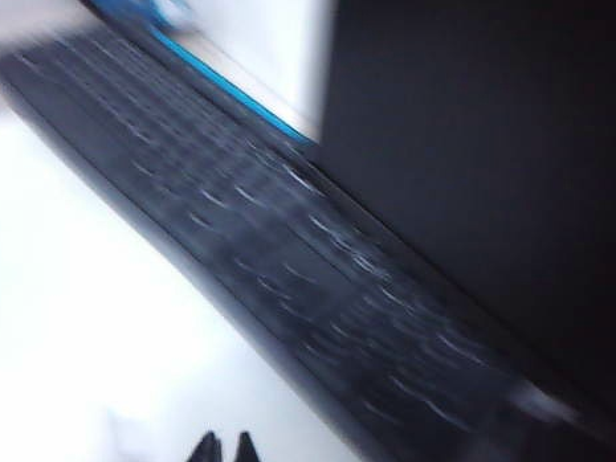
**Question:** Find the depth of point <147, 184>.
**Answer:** Somewhere near 36.9 cm.

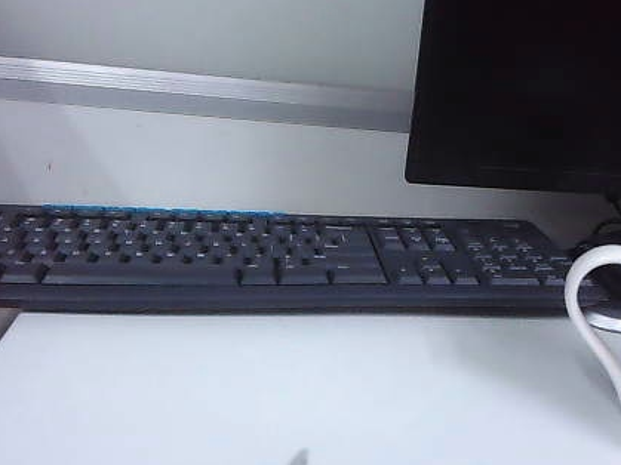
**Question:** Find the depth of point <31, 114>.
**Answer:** Somewhere near 59.8 cm.

